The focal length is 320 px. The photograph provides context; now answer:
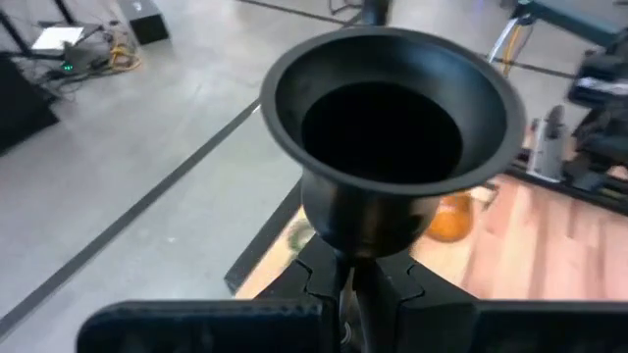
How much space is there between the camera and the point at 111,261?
1389 mm

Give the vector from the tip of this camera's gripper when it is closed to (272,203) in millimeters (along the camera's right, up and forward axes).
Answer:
(-230, -100, 1469)

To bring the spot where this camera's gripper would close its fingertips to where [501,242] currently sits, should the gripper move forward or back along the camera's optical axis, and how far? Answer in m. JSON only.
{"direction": "forward", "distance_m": 0.408}

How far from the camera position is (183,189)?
1.641m

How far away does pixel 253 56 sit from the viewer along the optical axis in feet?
8.095

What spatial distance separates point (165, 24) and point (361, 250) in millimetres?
3358

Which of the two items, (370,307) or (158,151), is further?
(158,151)

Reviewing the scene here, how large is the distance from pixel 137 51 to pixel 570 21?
9.165 feet

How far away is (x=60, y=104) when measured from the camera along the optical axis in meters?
2.110

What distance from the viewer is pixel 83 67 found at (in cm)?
232.5

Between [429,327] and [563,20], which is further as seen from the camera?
[563,20]

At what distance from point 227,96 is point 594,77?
2038 mm

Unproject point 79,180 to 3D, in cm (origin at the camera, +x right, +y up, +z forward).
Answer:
(-126.9, -0.8, 168.7)

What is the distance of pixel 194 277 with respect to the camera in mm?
1335

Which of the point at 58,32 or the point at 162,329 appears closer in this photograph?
the point at 162,329

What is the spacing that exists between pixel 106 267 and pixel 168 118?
1001 millimetres

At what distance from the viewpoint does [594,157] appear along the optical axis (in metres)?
0.530

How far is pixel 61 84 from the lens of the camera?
2.215 meters

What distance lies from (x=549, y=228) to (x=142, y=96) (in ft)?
7.755

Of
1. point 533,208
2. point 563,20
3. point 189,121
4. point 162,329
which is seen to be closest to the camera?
point 162,329

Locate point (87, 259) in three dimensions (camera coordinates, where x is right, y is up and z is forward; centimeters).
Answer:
(-101.6, -35.5, 139.7)

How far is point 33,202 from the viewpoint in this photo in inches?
62.86

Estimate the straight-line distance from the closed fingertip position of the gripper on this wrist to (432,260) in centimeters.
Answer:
27.0

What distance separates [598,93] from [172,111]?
213.3cm

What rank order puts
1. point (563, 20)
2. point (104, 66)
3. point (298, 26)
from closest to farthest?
1. point (563, 20)
2. point (104, 66)
3. point (298, 26)

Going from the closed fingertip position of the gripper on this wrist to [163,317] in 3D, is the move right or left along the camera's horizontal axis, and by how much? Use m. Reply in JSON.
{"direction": "left", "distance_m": 0.027}

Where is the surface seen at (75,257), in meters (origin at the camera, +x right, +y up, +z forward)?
(-1.076, -0.347, 1.401)
